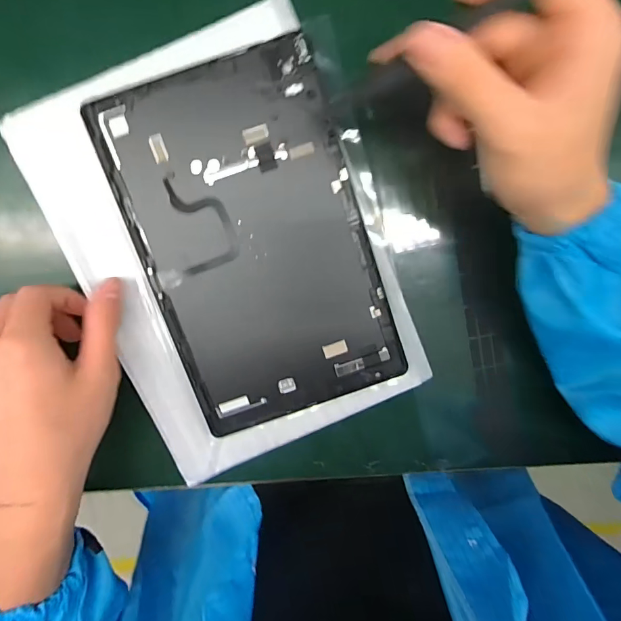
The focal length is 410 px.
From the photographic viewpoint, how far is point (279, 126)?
0.906 ft

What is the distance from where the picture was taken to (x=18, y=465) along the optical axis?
22.4cm

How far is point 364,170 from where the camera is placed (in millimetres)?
284

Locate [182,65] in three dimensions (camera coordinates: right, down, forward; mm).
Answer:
(-82, -158, 266)

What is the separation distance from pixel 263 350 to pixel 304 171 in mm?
130

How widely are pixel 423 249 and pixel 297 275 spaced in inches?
3.71

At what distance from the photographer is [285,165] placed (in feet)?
0.92

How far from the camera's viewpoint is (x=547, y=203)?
20.6 cm

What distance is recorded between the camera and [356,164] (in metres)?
0.28

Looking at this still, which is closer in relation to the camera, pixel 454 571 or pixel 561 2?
pixel 561 2

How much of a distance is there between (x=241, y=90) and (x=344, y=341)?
0.18 m

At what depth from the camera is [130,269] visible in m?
0.28

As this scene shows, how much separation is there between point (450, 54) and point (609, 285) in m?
0.14

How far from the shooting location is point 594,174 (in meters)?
0.20

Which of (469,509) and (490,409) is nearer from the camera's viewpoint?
(469,509)

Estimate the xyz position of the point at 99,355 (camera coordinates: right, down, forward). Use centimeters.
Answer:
(-13.1, 2.8, 25.5)

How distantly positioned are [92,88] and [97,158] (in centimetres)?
4.4

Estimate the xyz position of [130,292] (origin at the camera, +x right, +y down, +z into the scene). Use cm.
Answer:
(-12.5, -1.2, 28.5)

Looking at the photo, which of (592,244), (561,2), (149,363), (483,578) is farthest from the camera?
(149,363)

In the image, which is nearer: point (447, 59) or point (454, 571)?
point (447, 59)

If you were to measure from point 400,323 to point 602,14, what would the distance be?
0.20m

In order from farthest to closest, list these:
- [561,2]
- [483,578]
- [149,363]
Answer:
[149,363]
[483,578]
[561,2]

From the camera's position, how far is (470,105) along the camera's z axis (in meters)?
0.18
